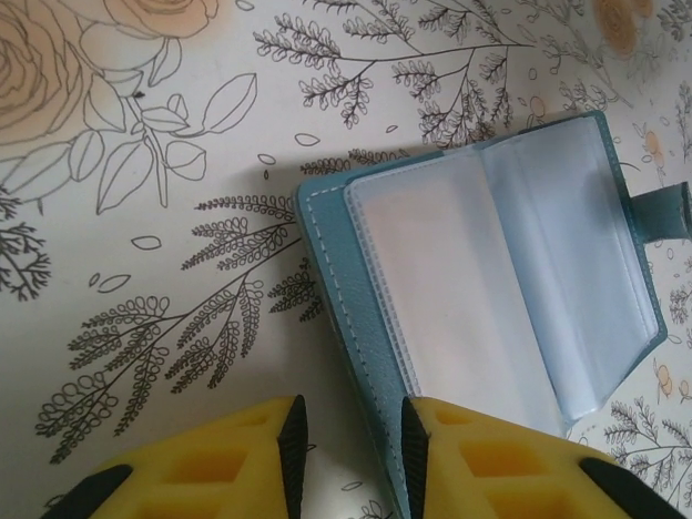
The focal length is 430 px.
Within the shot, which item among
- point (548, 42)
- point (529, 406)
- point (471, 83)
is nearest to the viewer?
point (529, 406)

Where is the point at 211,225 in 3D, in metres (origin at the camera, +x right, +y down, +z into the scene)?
(-0.030, -0.008, 0.097)

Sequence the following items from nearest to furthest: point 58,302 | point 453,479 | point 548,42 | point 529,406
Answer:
point 453,479 < point 58,302 < point 529,406 < point 548,42

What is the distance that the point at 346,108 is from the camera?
12.1 cm

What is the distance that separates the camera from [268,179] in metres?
0.106

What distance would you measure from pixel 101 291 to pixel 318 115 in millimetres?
68

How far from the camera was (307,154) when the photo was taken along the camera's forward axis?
0.113m

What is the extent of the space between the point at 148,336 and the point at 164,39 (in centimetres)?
6.6

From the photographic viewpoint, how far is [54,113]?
0.084m

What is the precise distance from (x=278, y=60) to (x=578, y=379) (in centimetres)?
13.7

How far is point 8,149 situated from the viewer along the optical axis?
8.0 centimetres

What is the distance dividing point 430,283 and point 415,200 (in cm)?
2.2

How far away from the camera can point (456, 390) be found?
0.374ft

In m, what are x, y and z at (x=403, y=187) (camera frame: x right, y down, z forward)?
(0.015, -0.018, 0.110)

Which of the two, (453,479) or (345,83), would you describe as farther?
(345,83)

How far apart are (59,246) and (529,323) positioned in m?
0.127

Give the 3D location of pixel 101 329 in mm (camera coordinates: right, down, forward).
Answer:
(-47, 14, 83)

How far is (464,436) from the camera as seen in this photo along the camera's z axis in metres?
0.070

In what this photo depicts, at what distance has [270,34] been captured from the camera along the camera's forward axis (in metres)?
0.111

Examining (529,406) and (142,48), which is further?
(529,406)

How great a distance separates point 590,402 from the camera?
0.146 meters

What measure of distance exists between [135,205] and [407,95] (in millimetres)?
87

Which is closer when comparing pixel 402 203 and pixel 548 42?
pixel 402 203
